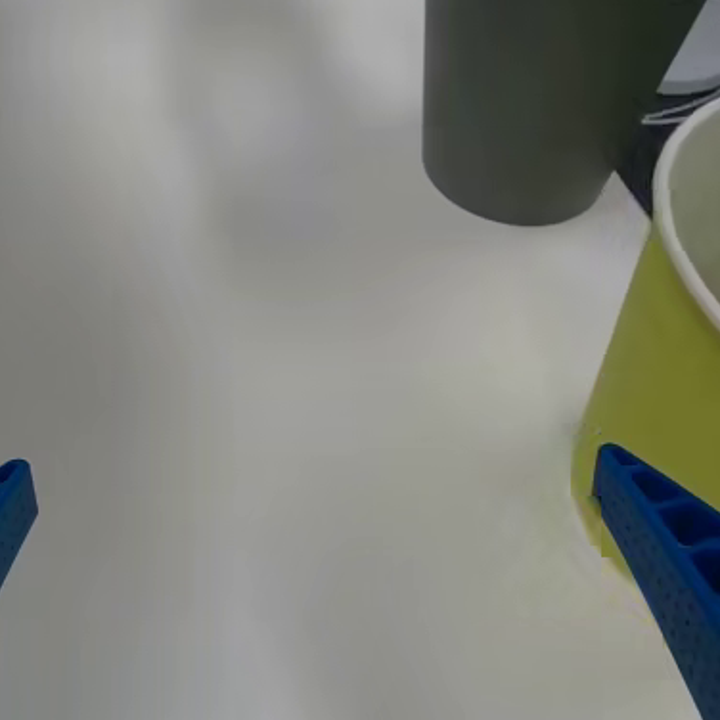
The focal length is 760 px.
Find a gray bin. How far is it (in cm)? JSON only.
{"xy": [550, 2], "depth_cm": 43.3}
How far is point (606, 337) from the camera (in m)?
0.532
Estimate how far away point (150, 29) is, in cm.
78.3
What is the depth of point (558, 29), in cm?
44.7
